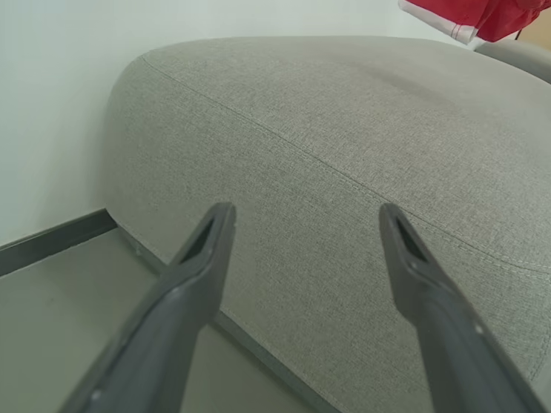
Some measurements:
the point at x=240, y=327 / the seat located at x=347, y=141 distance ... 252 mm.
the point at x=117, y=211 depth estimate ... 494 mm.
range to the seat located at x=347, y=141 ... 319 mm.
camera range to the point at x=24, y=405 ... 396 mm.
